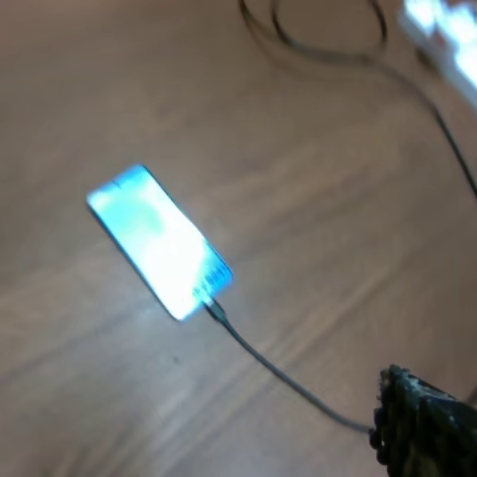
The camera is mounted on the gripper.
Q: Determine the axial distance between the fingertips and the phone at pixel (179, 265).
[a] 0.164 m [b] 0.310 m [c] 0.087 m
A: b
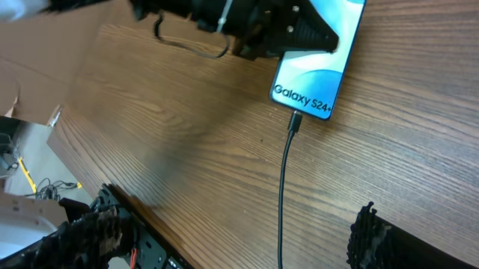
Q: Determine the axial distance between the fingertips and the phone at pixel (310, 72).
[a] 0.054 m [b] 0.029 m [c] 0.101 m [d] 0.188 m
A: d
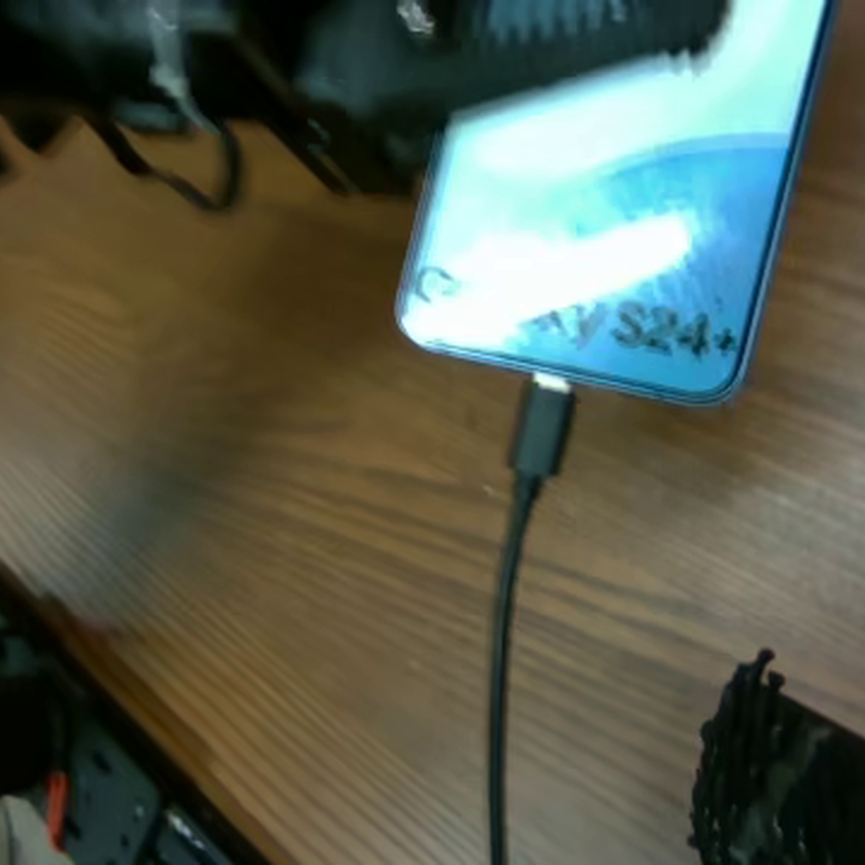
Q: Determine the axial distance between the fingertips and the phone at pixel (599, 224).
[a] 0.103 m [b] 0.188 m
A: a
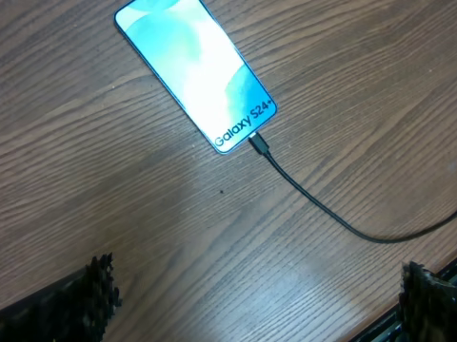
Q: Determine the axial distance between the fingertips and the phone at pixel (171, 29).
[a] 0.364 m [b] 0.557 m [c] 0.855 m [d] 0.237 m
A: d
